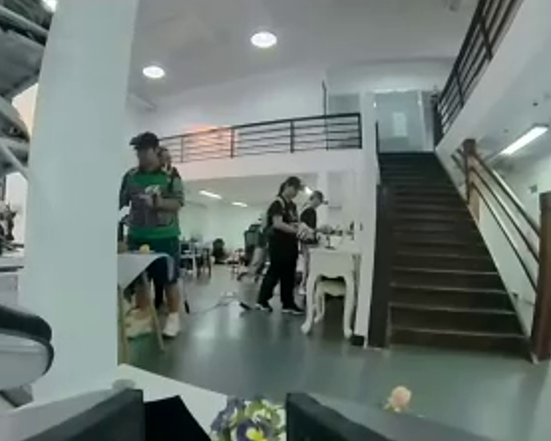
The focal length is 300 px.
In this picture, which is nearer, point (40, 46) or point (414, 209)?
point (40, 46)

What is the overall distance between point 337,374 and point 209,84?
7.154 metres

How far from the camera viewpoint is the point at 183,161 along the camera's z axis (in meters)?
7.025

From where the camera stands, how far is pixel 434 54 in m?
5.439

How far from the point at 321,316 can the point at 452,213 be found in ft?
7.410

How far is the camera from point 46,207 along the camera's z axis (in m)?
0.754

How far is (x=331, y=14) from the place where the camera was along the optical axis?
5688 millimetres

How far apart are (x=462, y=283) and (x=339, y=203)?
3393 millimetres

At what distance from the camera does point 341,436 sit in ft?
0.208

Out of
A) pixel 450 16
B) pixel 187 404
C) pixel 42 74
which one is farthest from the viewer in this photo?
pixel 450 16

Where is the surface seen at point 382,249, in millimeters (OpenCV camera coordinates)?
(843, 216, 2355)

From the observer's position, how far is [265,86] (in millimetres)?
6703

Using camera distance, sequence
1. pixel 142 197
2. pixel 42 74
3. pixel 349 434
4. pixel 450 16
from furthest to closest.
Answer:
pixel 450 16, pixel 142 197, pixel 42 74, pixel 349 434

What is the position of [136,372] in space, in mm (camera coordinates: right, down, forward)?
(-348, 392, 657)

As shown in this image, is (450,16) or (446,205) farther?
(450,16)

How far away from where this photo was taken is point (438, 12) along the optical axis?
5.082m

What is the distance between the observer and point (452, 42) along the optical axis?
5.257 m

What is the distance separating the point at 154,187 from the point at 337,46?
17.998ft

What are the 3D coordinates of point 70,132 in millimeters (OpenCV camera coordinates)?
(-632, -297, 803)

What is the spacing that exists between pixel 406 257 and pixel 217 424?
324.7cm

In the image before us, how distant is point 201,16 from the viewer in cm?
530.0

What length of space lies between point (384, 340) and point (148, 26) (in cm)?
675.1

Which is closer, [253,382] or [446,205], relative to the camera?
[253,382]
